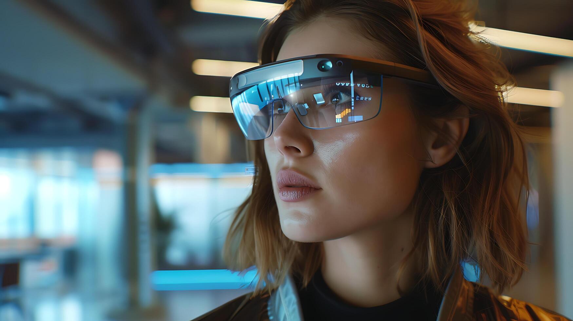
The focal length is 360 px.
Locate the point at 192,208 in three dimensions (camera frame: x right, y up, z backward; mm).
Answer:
(-1923, -981, -7289)

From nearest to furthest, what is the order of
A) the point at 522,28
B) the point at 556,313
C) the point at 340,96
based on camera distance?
the point at 340,96
the point at 556,313
the point at 522,28

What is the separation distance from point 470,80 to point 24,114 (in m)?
8.90

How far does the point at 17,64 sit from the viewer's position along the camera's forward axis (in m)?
5.54

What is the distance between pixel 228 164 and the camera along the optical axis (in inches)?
279

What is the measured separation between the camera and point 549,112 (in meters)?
3.50

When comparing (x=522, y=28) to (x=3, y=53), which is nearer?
(x=522, y=28)

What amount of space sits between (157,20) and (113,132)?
3984 millimetres

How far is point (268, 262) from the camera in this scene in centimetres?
112

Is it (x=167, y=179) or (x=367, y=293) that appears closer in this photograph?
(x=367, y=293)

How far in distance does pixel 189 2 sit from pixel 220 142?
3405mm

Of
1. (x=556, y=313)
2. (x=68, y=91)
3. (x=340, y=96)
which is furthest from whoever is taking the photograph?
(x=68, y=91)

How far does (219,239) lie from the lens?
7.20 m

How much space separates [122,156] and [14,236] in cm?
283

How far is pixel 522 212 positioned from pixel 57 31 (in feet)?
17.1

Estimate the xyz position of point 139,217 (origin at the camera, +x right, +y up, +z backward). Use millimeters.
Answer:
(-2479, -952, -6008)

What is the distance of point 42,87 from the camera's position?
6.52 m

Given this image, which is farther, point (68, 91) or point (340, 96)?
point (68, 91)

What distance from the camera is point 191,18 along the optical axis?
4172 millimetres

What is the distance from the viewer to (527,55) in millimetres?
3203

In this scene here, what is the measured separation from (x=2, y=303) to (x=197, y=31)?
17.3ft

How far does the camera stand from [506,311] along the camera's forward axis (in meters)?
0.99

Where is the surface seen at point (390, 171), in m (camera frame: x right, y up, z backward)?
(0.24, -0.03, -0.84)
